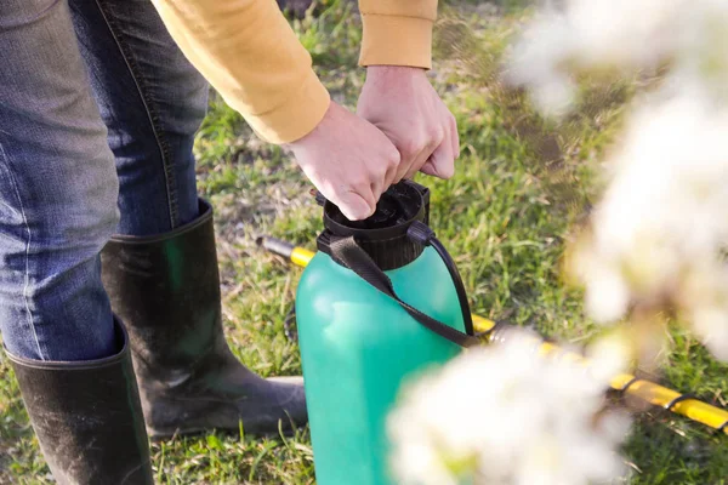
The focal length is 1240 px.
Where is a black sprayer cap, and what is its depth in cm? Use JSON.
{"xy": [382, 226], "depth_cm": 144.7}
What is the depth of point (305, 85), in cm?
128.6
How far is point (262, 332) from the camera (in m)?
2.050
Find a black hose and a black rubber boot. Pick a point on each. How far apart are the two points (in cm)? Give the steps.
Black hose: pixel (447, 258), depth ≈ 143.7 cm
Black rubber boot: pixel (189, 338), depth ≈ 181.4 cm
Offset across the image ≈ 37.1 cm
Depth offset = 181.4 - 143.7 = 37.7 cm
Total distance = √(offset across the image² + depth offset²) = √(37.1² + 37.7²) = 52.9 cm
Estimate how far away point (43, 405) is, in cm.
153.6
